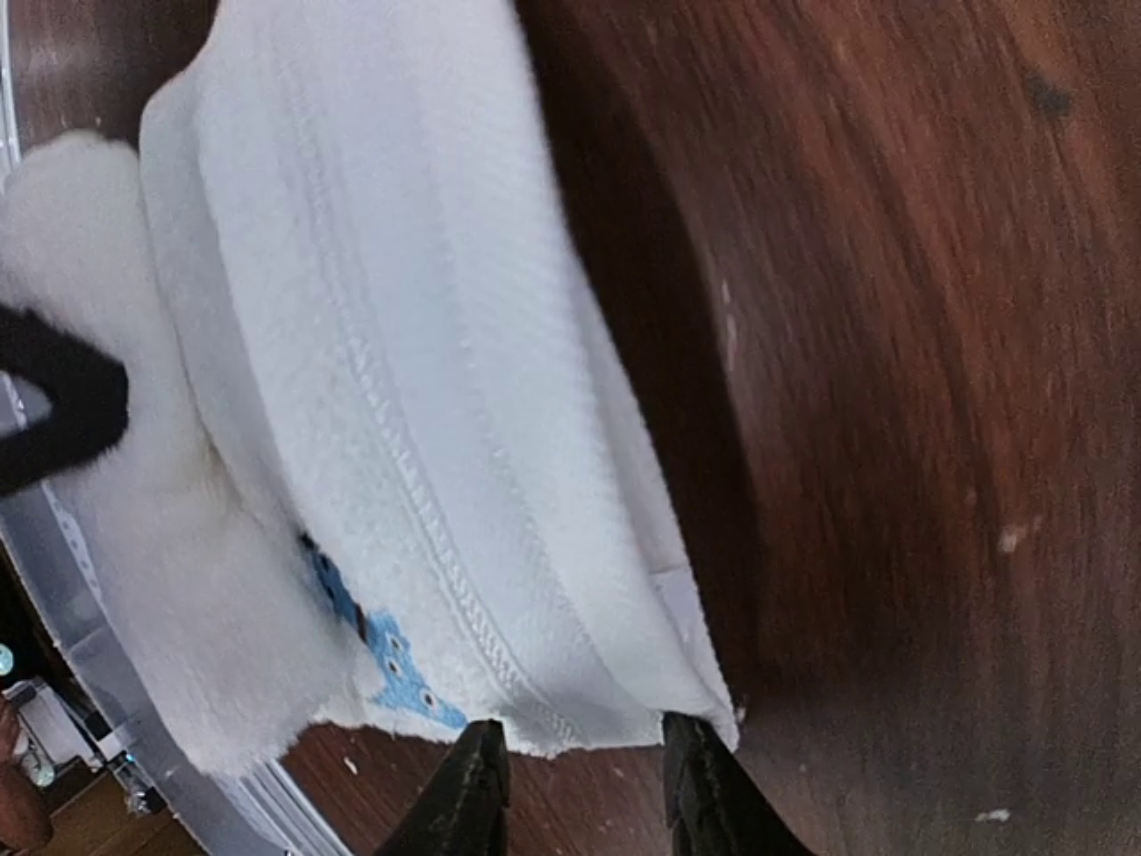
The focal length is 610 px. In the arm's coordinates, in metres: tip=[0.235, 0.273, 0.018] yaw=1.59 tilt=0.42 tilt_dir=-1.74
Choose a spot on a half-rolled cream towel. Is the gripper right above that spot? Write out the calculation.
Half-rolled cream towel: pixel (359, 230)
Going straight down, the gripper lands at: (595, 738)
Offset right in the picture ≈ -0.032 m
Offset up in the picture ≈ 0.083 m
Picture right, in the arm's axes = (cos(yaw), sin(yaw)) = (cos(1.59), sin(1.59)) = (-0.019, 1.000)
Picture up, in the arm's axes = (-sin(yaw), cos(yaw)) = (-1.000, -0.019)
Move = offset right × picture right + offset up × picture up = -0.032 × (-0.019, 1.000) + 0.083 × (-1.000, -0.019) = (-0.082, -0.034) m
Target = tip + move = (0.235, 0.273) + (-0.082, -0.034) = (0.153, 0.239) m
Distance to move = √((-0.082)² + (-0.034)²) = 0.089 m
Lined up (within 0.02 m)? 0.089 ≥ 0.02, so no
